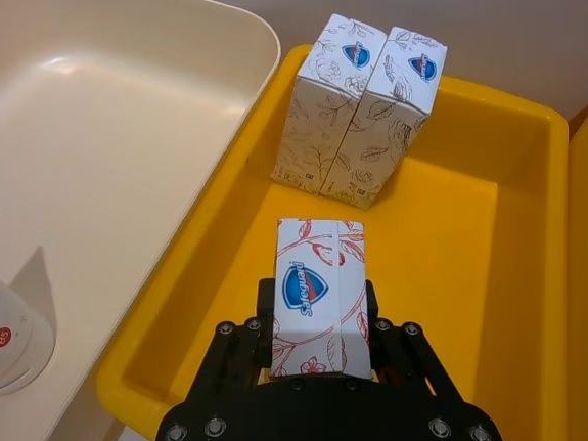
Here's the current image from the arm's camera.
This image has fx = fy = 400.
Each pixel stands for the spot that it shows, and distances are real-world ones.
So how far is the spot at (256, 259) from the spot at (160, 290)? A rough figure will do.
92 mm
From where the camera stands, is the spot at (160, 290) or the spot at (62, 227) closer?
the spot at (160, 290)
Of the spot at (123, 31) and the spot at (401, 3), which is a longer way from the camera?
the spot at (123, 31)
